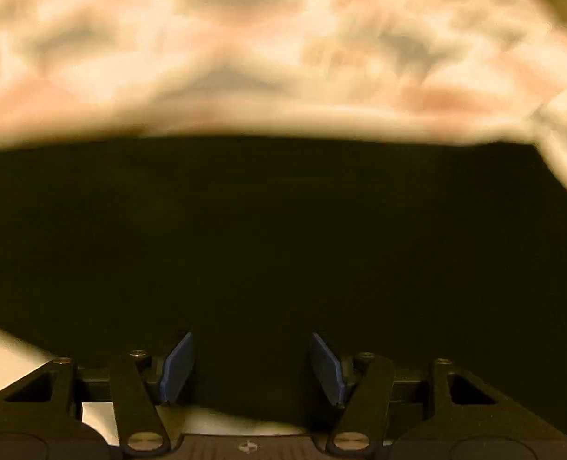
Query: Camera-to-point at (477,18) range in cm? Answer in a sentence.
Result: The point at (477,18) lies at roughly 52.2 centimetres from the camera.
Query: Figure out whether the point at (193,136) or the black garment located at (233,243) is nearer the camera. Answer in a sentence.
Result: When the black garment located at (233,243) and the point at (193,136) are compared by distance to the camera, the closer is the black garment located at (233,243).
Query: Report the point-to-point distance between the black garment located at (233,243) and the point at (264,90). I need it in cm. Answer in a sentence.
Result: The 3D distance between the black garment located at (233,243) and the point at (264,90) comes to 18.5 centimetres.
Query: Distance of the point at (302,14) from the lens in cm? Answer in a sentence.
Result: The distance between the lens and the point at (302,14) is 40.9 centimetres.
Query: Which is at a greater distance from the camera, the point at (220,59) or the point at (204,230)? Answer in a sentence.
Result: Of the point at (220,59) and the point at (204,230), the one farther from the camera is the point at (220,59).
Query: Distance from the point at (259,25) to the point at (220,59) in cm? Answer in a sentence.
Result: The distance separating the point at (220,59) and the point at (259,25) is roughly 9.1 centimetres.
